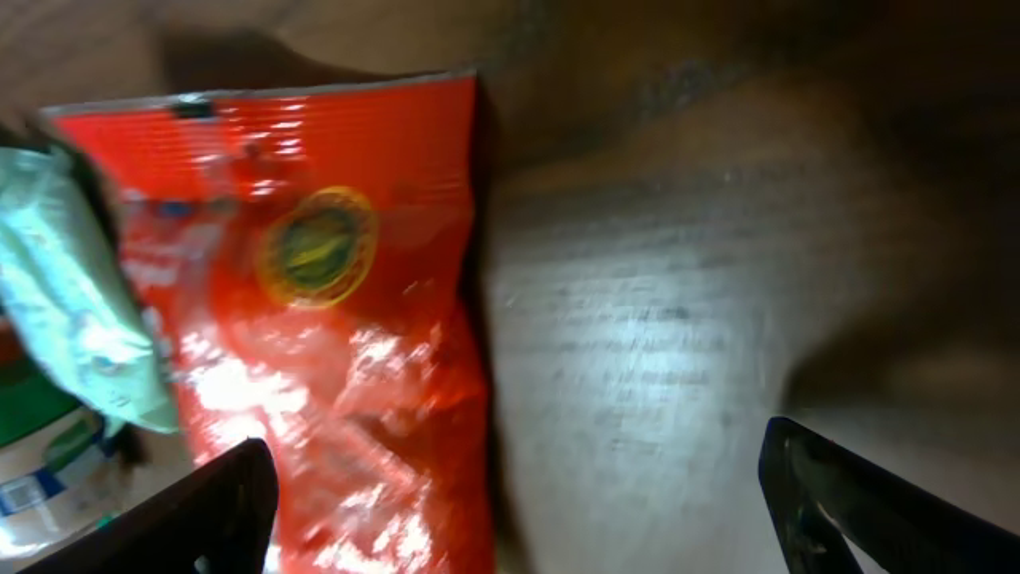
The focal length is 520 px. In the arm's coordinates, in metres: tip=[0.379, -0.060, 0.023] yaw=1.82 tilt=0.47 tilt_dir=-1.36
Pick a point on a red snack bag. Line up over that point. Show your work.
Red snack bag: pixel (295, 233)
Where the gripper would land: (572, 379)
Offset right in the image ≈ -0.060 m
Offset up in the image ≈ 0.034 m
Image right, in the arm's axes = (cos(yaw), sin(yaw)) = (cos(1.82), sin(1.82)) = (-0.247, 0.969)
Image up, in the arm's axes = (-sin(yaw), cos(yaw)) = (-0.969, -0.247)
Move = offset right × image right + offset up × image up = -0.060 × (-0.247, 0.969) + 0.034 × (-0.969, -0.247) = (-0.018, -0.067) m
New position = tip + move = (0.379, -0.060) + (-0.018, -0.067) = (0.361, -0.127) m
Length of the move = √((-0.018)² + (-0.067)²) = 0.069 m
Lined up already (within 0.02 m)? 0.069 ≥ 0.02, so no
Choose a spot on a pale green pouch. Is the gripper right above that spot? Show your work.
Pale green pouch: pixel (72, 311)
Where the gripper would land: (572, 379)
Offset right in the image ≈ -0.208 m
Offset up in the image ≈ -0.023 m (measured in the arm's xy plane; from this camera angle, the point appears above the landing spot)
Image right, in the arm's axes = (cos(yaw), sin(yaw)) = (cos(1.82), sin(1.82)) = (-0.247, 0.969)
Image up, in the arm's axes = (-sin(yaw), cos(yaw)) = (-0.969, -0.247)
Move = offset right × image right + offset up × image up = -0.208 × (-0.247, 0.969) + (-0.023) × (-0.969, -0.247) = (0.074, -0.196) m
New position = tip + move = (0.379, -0.060) + (0.074, -0.196) = (0.453, -0.256) m
Length of the move = √(0.074² + (-0.196)²) = 0.210 m
Lined up (within 0.02 m)? 0.210 ≥ 0.02, so no
